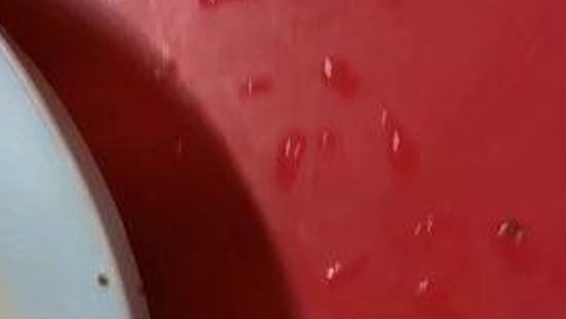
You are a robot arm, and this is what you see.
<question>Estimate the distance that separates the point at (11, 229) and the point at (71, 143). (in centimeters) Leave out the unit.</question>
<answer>2.0</answer>
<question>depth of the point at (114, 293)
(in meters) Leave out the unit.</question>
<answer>0.106</answer>
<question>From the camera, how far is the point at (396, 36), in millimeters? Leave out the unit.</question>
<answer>102</answer>
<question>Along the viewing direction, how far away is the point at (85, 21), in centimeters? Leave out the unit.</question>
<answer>11.3</answer>
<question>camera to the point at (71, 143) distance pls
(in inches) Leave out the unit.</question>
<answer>4.2</answer>
